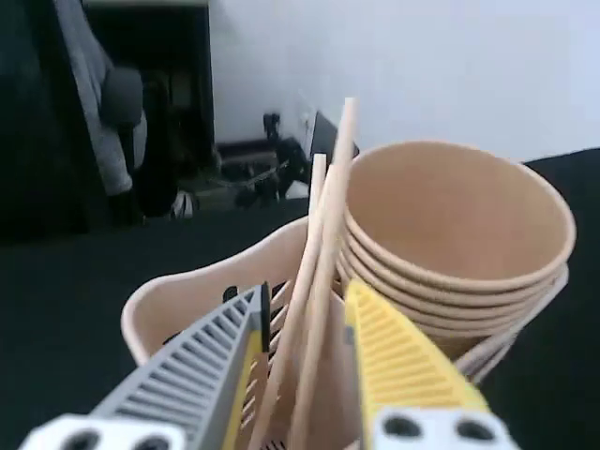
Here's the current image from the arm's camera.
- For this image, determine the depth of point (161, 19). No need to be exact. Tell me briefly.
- Roughly 1193 millimeters.
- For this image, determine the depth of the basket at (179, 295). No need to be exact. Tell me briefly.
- Roughly 147 millimeters.
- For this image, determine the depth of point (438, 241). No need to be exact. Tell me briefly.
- Roughly 189 millimeters.
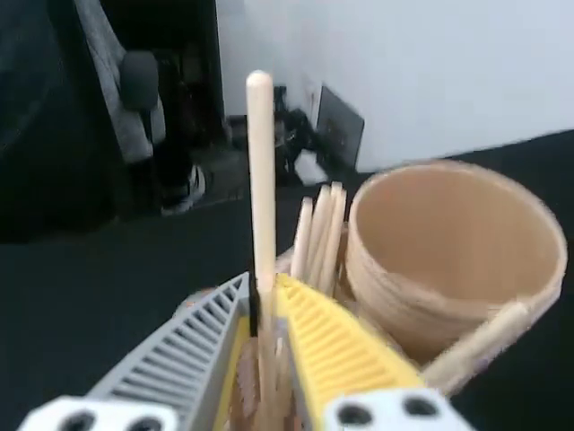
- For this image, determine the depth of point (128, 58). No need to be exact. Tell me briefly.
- Roughly 749 millimeters.
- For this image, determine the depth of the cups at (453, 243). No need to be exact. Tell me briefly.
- Roughly 192 millimeters.
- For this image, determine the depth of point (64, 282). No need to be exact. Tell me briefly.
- Roughly 349 millimeters.
